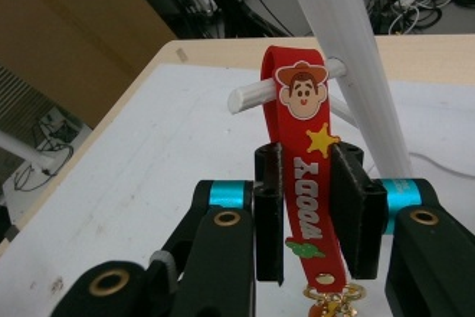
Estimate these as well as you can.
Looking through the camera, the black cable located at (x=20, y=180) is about 194.9 centimeters away.
